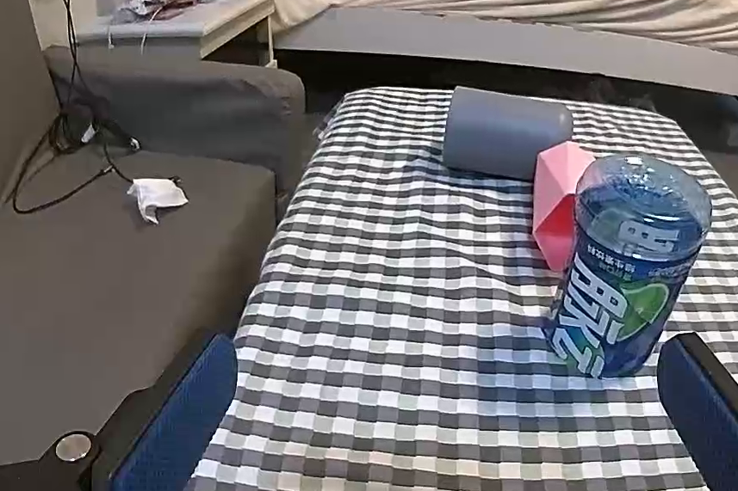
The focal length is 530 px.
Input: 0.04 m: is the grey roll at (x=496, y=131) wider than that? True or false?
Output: True.
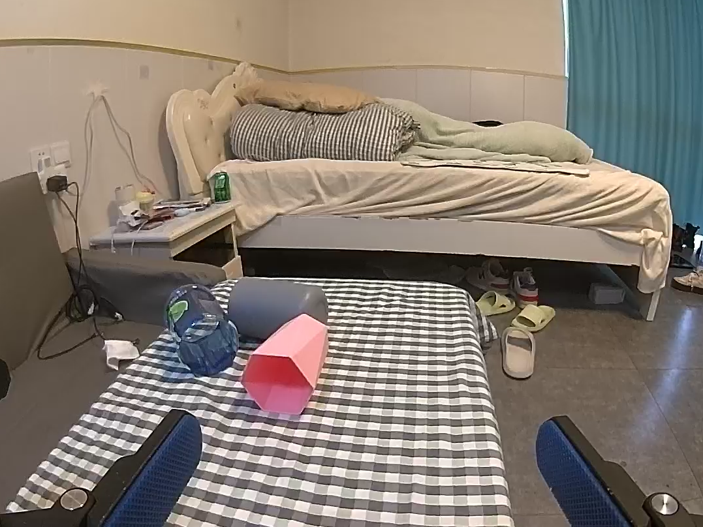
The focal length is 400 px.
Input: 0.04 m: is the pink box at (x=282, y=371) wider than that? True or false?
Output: True.
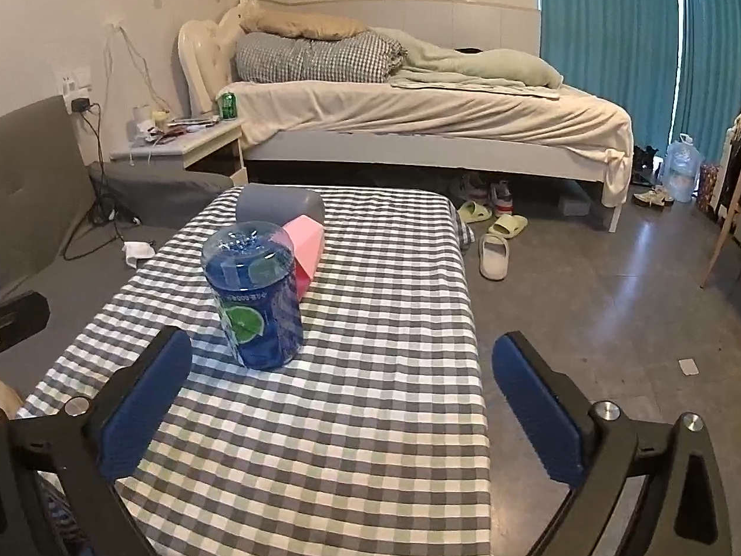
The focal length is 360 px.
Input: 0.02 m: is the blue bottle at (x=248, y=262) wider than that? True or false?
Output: True.
